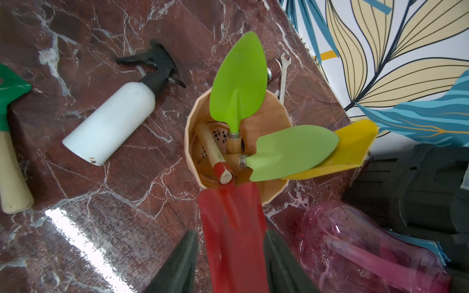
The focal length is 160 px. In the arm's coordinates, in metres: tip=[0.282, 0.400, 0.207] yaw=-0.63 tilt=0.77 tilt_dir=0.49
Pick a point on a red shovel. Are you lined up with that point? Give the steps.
Red shovel: pixel (233, 228)
Spot straight below the gripper: (205, 217)
Error right in the image ≈ 0.025 m
Error up in the image ≈ -0.009 m
Image right, in the arm's axes = (cos(yaw), sin(yaw)) = (cos(-0.63), sin(-0.63)) = (0.808, -0.589)
Image up, in the arm's axes = (-sin(yaw), cos(yaw)) = (0.589, 0.808)
Move = error right · image right + error up · image up = 0.025 · (0.808, -0.589) + (-0.009) · (0.589, 0.808) = (0.015, -0.022) m
Target = tip + move = (0.282, 0.400) + (0.015, -0.022) = (0.297, 0.378) m
Distance to move = √(0.015² + (-0.022)²) = 0.027 m
Lined up (within 0.02 m)? 0.027 ≥ 0.02, so no
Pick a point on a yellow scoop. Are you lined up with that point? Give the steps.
Yellow scoop: pixel (353, 147)
Spot straight below the gripper: (205, 217)
Error right in the image ≈ 0.107 m
Error up in the image ≈ 0.057 m
Image right, in the arm's axes = (cos(yaw), sin(yaw)) = (cos(-0.63), sin(-0.63)) = (0.808, -0.589)
Image up, in the arm's axes = (-sin(yaw), cos(yaw)) = (0.589, 0.808)
Move = error right · image right + error up · image up = 0.107 · (0.808, -0.589) + 0.057 · (0.589, 0.808) = (0.120, -0.017) m
Target = tip + move = (0.282, 0.400) + (0.120, -0.017) = (0.402, 0.383) m
Distance to move = √(0.120² + (-0.017)²) = 0.121 m
Lined up (within 0.02 m)? 0.121 ≥ 0.02, so no
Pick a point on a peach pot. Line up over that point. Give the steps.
Peach pot: pixel (274, 187)
Spot straight below the gripper: (205, 217)
Error right in the image ≈ 0.084 m
Error up in the image ≈ 0.024 m
Image right, in the arm's axes = (cos(yaw), sin(yaw)) = (cos(-0.63), sin(-0.63)) = (0.808, -0.589)
Image up, in the arm's axes = (-sin(yaw), cos(yaw)) = (0.589, 0.808)
Move = error right · image right + error up · image up = 0.084 · (0.808, -0.589) + 0.024 · (0.589, 0.808) = (0.082, -0.030) m
Target = tip + move = (0.282, 0.400) + (0.082, -0.030) = (0.364, 0.370) m
Distance to move = √(0.082² + (-0.030)²) = 0.087 m
Lined up already (within 0.02 m)? 0.087 ≥ 0.02, so no
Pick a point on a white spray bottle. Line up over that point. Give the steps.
White spray bottle: pixel (109, 122)
Spot straight below the gripper: (205, 217)
Error right in the image ≈ -0.106 m
Error up in the image ≈ 0.097 m
Image right, in the arm's axes = (cos(yaw), sin(yaw)) = (cos(-0.63), sin(-0.63)) = (0.808, -0.589)
Image up, in the arm's axes = (-sin(yaw), cos(yaw)) = (0.589, 0.808)
Move = error right · image right + error up · image up = -0.106 · (0.808, -0.589) + 0.097 · (0.589, 0.808) = (-0.029, 0.141) m
Target = tip + move = (0.282, 0.400) + (-0.029, 0.141) = (0.253, 0.541) m
Distance to move = √((-0.029)² + 0.141²) = 0.144 m
Lined up already (within 0.02 m)? 0.144 ≥ 0.02, so no
